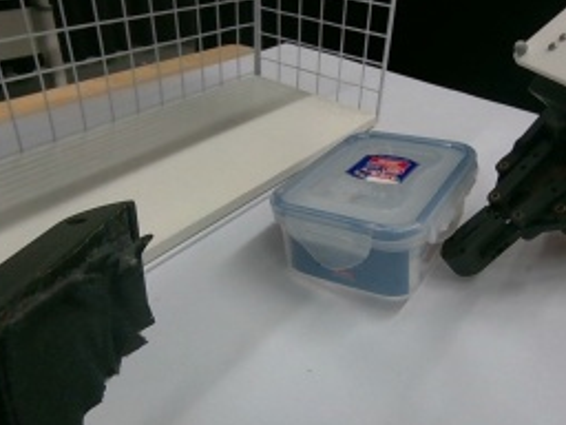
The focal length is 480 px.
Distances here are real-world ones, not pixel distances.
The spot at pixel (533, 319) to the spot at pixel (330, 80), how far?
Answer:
37.9 cm
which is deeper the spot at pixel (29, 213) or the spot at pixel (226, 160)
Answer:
The spot at pixel (226, 160)
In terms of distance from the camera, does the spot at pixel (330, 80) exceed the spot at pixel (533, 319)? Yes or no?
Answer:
Yes
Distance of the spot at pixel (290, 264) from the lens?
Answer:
29.7 cm
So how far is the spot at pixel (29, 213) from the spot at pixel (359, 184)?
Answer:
20.1 cm
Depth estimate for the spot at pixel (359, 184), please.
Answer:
27.4 cm
